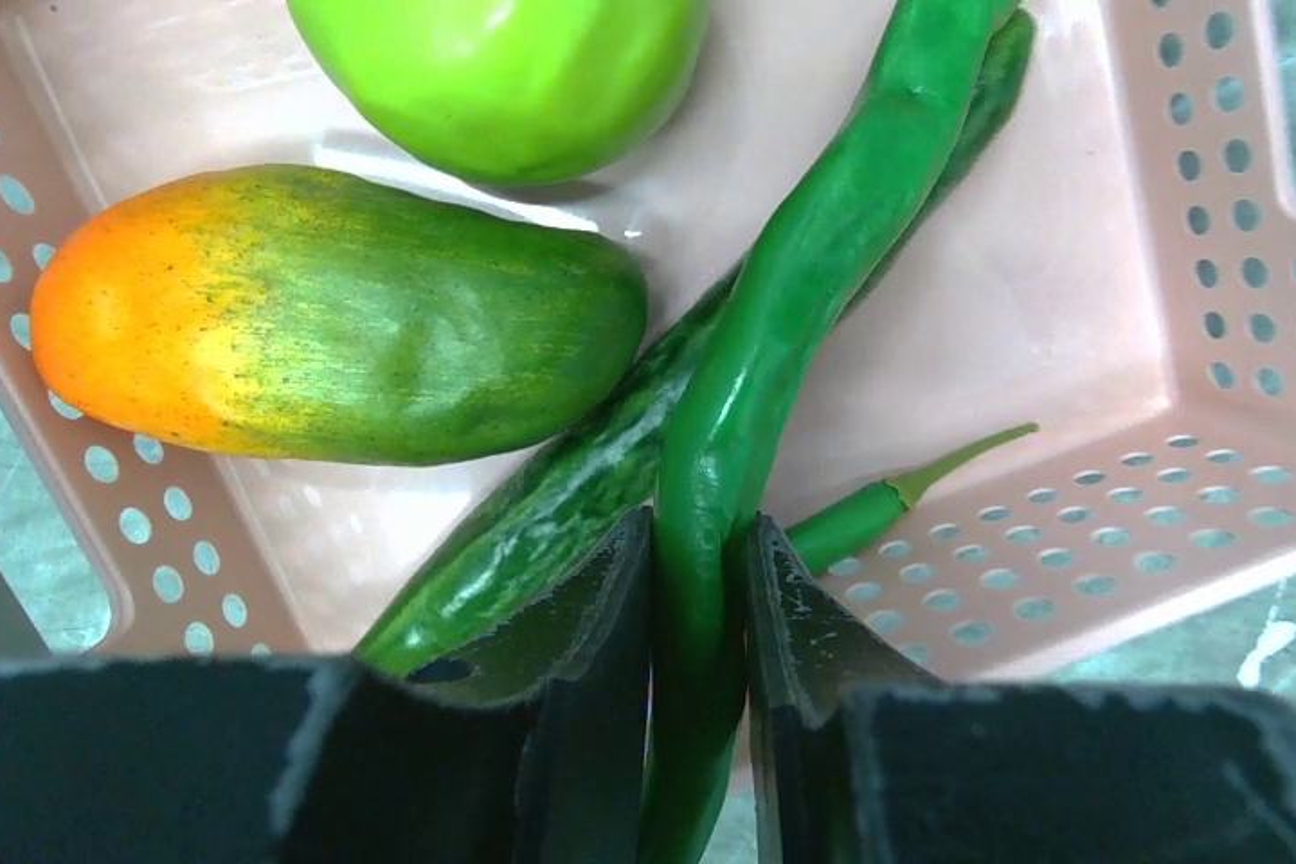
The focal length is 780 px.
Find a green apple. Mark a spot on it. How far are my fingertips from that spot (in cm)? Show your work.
Where the fingertips would meet: pixel (705, 528), depth ≈ 14.9 cm
Green apple: pixel (508, 72), depth ≈ 13.3 cm
Ahead = object depth − fingertip depth = 13.3 − 14.9 = -1.6 cm
Right of the fingertips ≈ -3.4 cm
Down from the fingertips ≈ -8.0 cm
Total distance = √(ahead² + right² + down²) = √((-1.6)² + (-3.4)² + (-8.0)²) = 8.8 cm
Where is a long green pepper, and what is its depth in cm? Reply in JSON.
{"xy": [769, 342], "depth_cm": 13.1}
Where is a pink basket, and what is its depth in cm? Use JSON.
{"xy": [1237, 468], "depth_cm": 19.8}
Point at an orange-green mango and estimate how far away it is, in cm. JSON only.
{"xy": [337, 315], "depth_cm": 14.7}
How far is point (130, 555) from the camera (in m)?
0.170
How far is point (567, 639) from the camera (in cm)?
8.5
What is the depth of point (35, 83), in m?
0.178
